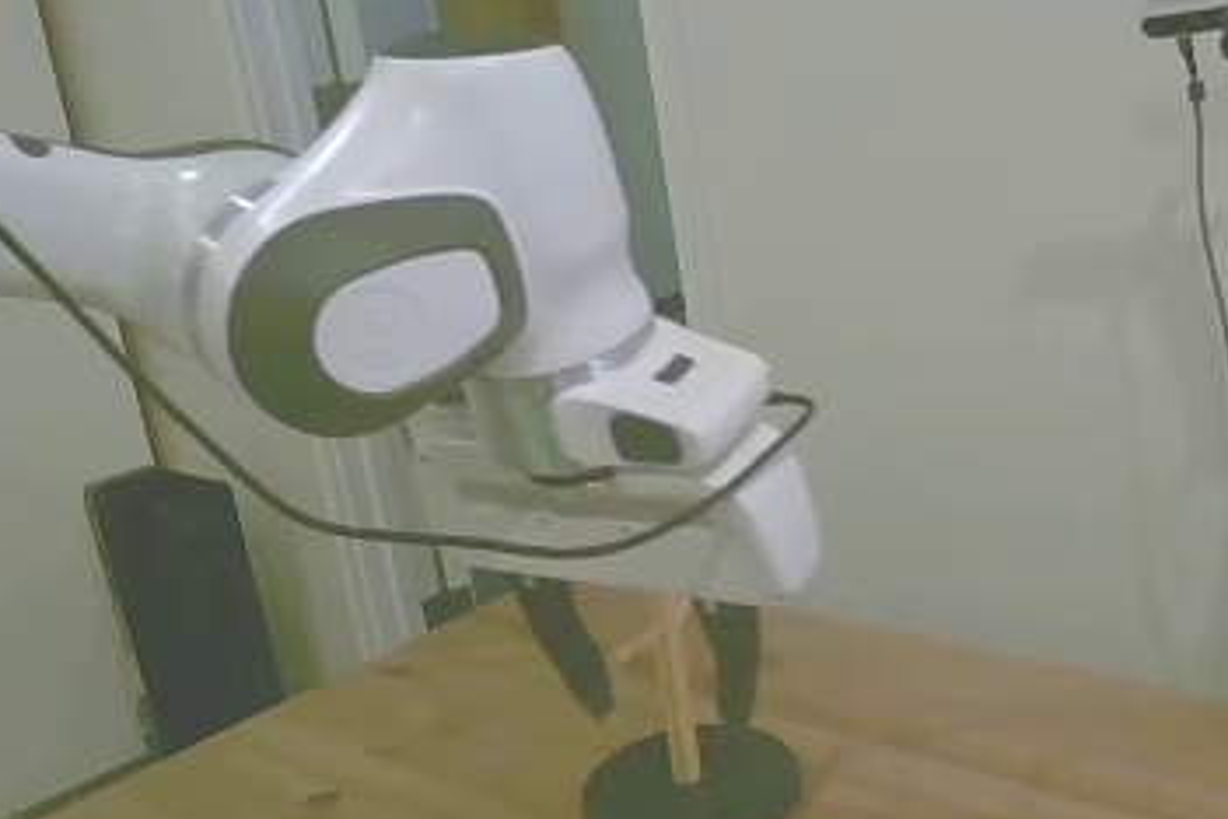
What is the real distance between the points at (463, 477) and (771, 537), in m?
0.163
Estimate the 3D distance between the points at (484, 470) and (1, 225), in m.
0.217
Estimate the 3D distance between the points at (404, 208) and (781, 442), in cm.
18.7
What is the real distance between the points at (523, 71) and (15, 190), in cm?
19.3
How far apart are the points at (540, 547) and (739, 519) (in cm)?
11.7
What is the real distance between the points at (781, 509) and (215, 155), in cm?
27.2
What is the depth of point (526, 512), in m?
0.634
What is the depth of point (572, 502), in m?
0.621
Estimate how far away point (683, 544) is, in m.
0.600
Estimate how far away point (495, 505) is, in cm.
64.1
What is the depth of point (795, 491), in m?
0.588
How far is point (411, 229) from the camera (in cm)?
48.4
